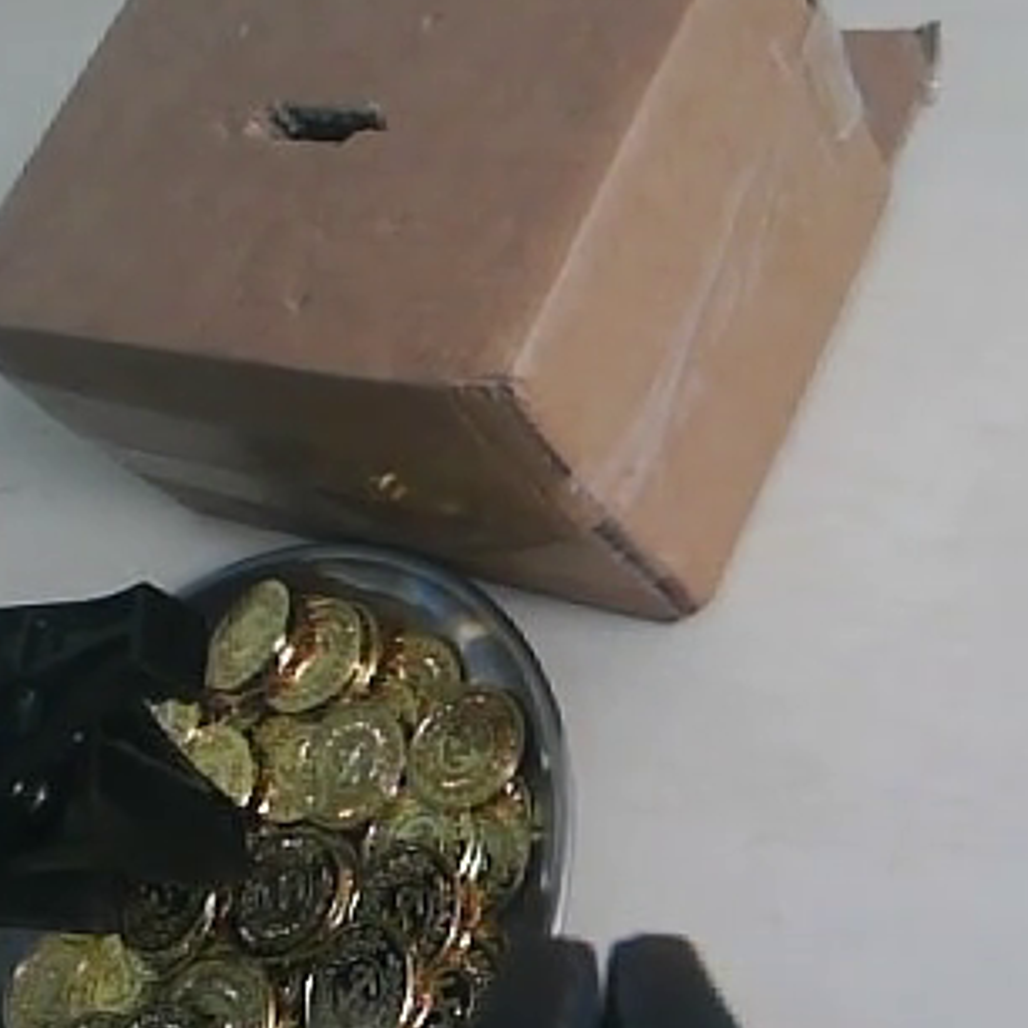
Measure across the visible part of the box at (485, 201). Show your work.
True size ≈ 21.6 cm
Endpoints: (107, 31), (821, 352)
Size in the image = √((821 - 107)² + (352 - 31)²) = 783 px
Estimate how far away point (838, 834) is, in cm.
36.7
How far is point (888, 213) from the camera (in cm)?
44.5
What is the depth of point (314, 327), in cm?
36.3
